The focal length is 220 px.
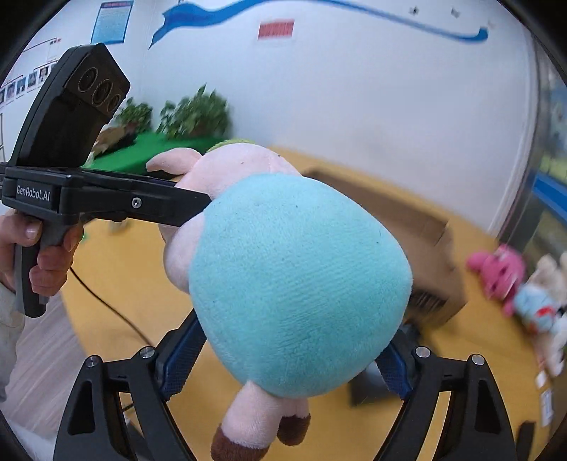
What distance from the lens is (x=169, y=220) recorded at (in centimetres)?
9.0

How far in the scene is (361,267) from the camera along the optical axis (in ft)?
0.215

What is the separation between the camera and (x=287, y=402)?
68 mm

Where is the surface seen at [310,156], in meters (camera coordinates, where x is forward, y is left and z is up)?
(1.093, -0.144, 0.479)

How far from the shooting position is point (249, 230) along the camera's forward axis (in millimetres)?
70

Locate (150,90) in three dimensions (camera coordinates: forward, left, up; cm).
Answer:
(143.3, 131.6, 154.1)

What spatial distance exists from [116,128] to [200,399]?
170.0 cm

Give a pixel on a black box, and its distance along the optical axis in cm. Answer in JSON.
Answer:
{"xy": [369, 387], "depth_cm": 22.2}

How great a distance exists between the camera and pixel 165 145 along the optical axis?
43.28 inches

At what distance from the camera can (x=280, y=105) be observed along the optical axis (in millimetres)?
1036

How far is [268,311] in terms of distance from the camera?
0.202 ft

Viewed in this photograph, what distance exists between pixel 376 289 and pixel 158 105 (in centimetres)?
230.6

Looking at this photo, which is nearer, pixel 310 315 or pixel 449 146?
pixel 310 315

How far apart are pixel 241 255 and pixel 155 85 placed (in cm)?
236.3

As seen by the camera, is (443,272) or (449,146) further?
(449,146)

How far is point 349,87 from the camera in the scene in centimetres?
80.9

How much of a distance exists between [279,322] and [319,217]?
3.5 centimetres

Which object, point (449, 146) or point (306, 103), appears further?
point (306, 103)
